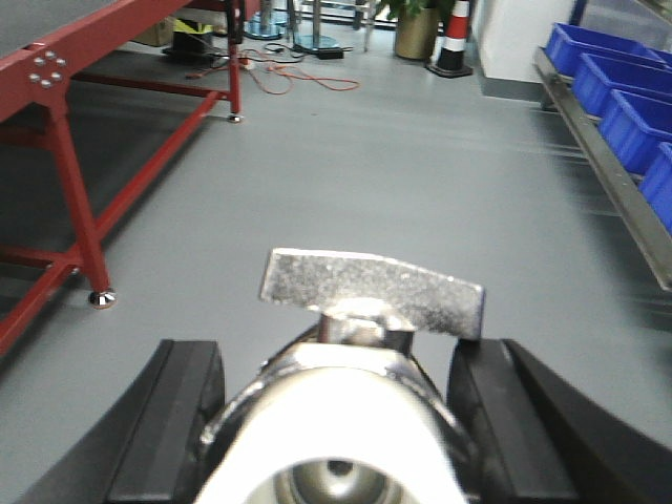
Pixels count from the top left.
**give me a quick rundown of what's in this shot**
A shiny metal piece with a flat top and a pale round front sits between dark gripper fingers, with a grey floor, a red frame on the left and blue bins on the right behind it.

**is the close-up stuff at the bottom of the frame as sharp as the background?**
No, the close-up parts at the bottom look softer than the background.

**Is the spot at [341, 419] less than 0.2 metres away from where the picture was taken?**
Yes.

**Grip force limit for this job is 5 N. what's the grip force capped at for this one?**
5 N

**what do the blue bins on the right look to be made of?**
Plastic, by the look of it

